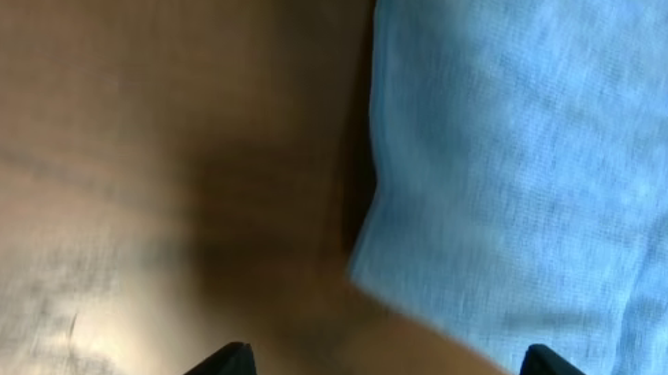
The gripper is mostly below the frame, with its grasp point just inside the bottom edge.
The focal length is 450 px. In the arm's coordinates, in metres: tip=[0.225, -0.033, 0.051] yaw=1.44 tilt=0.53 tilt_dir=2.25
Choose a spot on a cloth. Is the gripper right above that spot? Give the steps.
Cloth: at (592, 225)
Going straight down, the gripper lands at: (309, 291)
Error right in the picture ≈ 0.121 m
Error up in the picture ≈ 0.020 m
Picture right, in the arm's axes = (cos(yaw), sin(yaw)) = (cos(1.44), sin(1.44)) = (0.130, 0.991)
Picture up, in the arm's axes = (-sin(yaw), cos(yaw)) = (-0.991, 0.130)
Move = error right × picture right + error up × picture up = 0.121 × (0.130, 0.991) + 0.020 × (-0.991, 0.130) = (-0.004, 0.123) m
Goal = tip + move = (0.225, -0.033) + (-0.004, 0.123) = (0.221, 0.090) m
Distance to move = √((-0.004)² + 0.123²) = 0.123 m
Lined up (within 0.02 m)? 0.123 ≥ 0.02, so no
